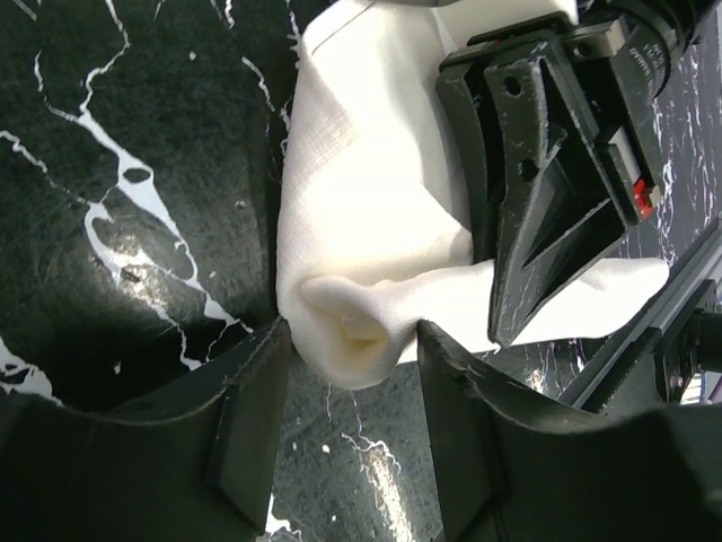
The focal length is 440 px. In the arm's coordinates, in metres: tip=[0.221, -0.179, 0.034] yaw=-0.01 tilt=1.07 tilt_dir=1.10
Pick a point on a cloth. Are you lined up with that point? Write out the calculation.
Cloth: pixel (375, 237)
Where the gripper would land, going straight down: (339, 330)
Gap right in the picture ≈ 0.022 m
Gap up in the picture ≈ 0.035 m
Picture right, in the arm's axes = (cos(yaw), sin(yaw)) = (cos(-0.01), sin(-0.01)) = (1.000, -0.010)
Picture up, in the arm's axes = (-sin(yaw), cos(yaw)) = (0.010, 1.000)
Move = gap right * picture right + gap up * picture up = 0.022 * (1.000, -0.010) + 0.035 * (0.010, 1.000) = (0.022, 0.035) m
Target = tip + move = (0.221, -0.179) + (0.022, 0.035) = (0.243, -0.144) m
Distance to move = sqrt(0.022^2 + 0.035^2) = 0.041 m
Lined up (within 0.02 m)? 0.041 >= 0.02, so no
